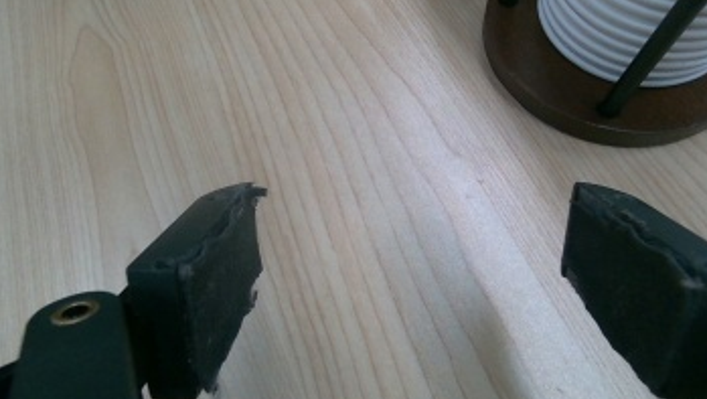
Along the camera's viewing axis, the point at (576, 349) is 13.7 centimetres out.
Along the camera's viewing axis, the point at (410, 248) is 15.7 centimetres out.
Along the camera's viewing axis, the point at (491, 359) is 14.0 centimetres out.
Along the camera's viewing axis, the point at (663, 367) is 6.8 centimetres out.
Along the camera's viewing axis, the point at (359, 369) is 14.4 centimetres out.
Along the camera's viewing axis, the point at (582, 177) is 15.9 centimetres out.
